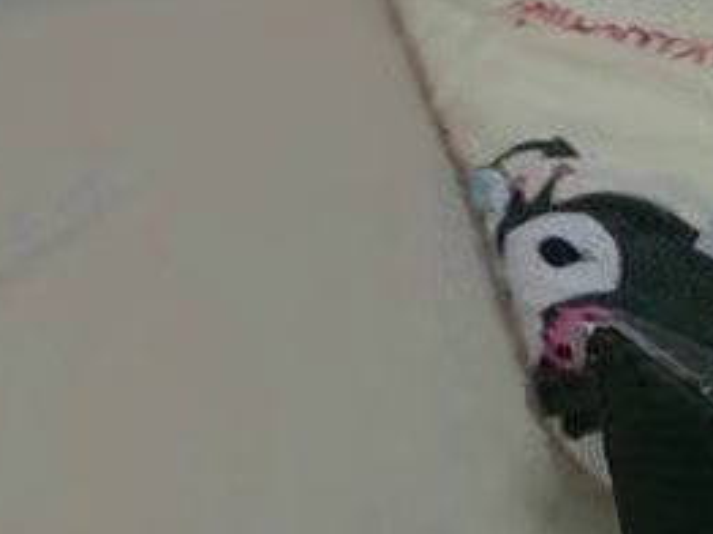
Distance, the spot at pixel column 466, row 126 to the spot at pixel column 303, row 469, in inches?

The distance is about 10.3in.

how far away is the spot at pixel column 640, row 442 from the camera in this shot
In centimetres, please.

The spot at pixel column 640, row 442 sits about 10.7cm away.

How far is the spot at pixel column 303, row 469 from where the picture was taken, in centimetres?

I'd estimate 55.9cm.

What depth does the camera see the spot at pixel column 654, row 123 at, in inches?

Maybe 26.6in.

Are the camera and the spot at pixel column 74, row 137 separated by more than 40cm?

Yep

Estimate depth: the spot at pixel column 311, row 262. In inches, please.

26.2in.

